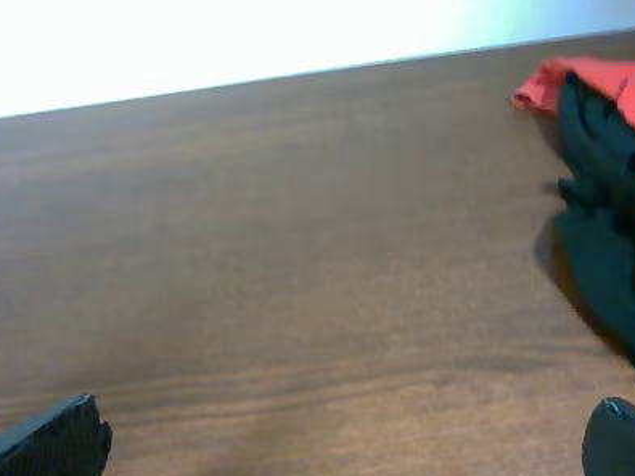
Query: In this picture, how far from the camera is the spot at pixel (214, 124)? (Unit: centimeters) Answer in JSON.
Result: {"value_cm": 52.6}
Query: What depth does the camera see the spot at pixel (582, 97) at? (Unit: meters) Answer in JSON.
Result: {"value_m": 0.425}
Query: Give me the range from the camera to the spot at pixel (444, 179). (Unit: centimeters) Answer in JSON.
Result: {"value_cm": 41.4}
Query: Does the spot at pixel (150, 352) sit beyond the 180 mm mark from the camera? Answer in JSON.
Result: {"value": true}
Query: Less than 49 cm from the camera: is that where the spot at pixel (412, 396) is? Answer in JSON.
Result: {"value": true}
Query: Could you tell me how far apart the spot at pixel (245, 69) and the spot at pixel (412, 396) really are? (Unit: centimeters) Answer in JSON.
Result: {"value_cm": 43.6}
